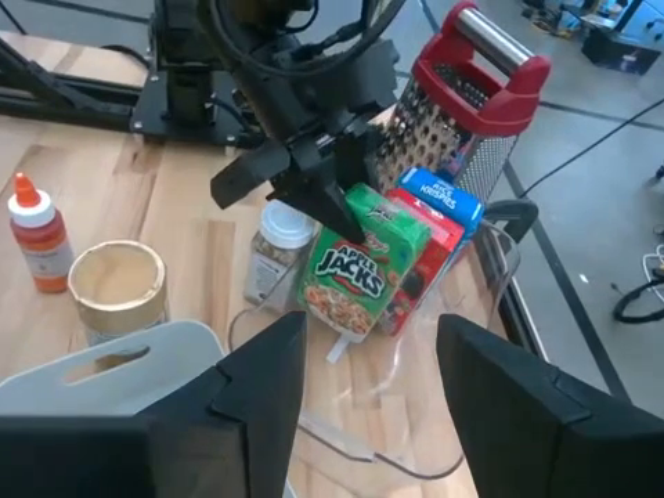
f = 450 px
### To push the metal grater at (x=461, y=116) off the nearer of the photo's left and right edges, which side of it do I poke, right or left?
left

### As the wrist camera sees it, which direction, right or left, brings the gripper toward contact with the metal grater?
right

